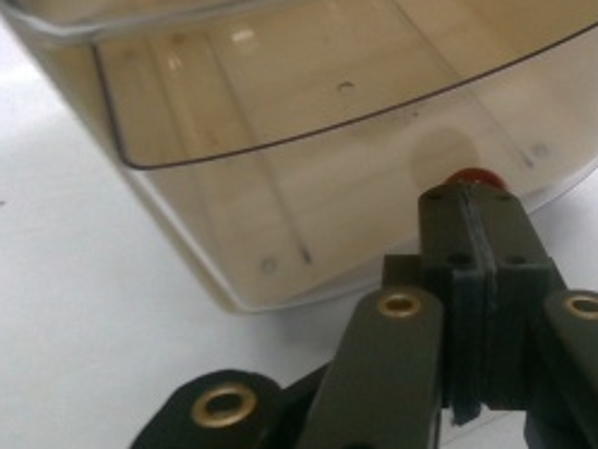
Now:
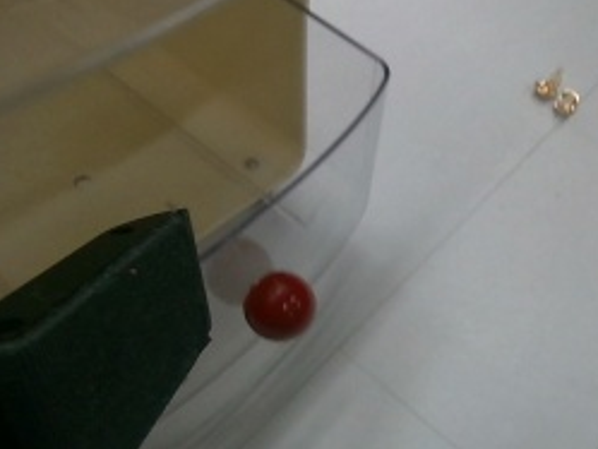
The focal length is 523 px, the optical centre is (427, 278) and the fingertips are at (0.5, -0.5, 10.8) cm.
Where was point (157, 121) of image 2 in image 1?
[446, 74]
